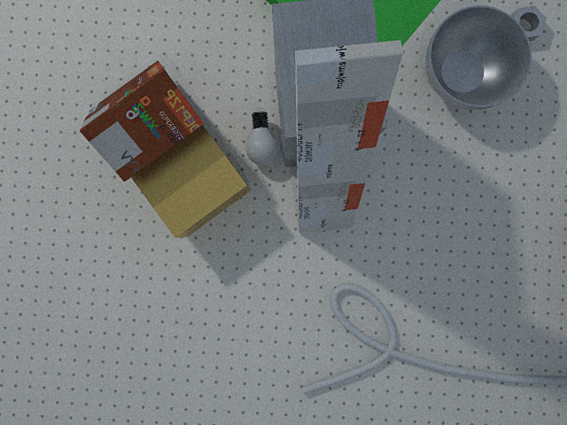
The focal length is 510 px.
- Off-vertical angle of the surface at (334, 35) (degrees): 90 deg
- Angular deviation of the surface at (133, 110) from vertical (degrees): 63 deg
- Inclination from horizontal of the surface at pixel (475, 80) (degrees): 0 deg
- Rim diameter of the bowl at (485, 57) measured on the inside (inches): 3.1in
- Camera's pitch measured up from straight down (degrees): 2 deg
